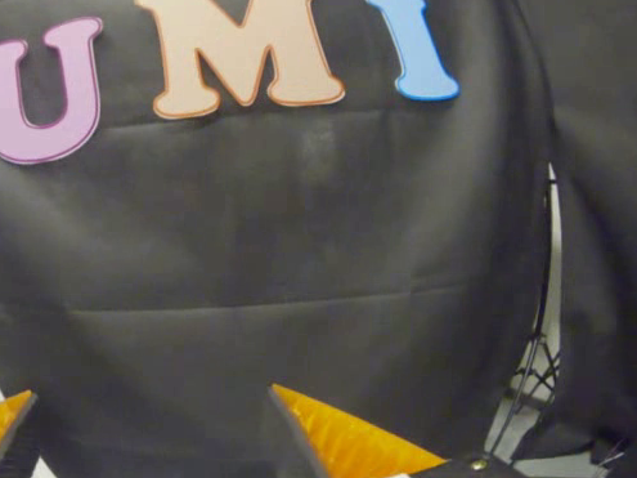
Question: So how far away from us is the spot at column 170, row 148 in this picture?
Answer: 70.2 cm.

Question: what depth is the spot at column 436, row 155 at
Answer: 80.2 cm.

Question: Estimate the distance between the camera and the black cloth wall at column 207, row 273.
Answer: 72.1 cm.

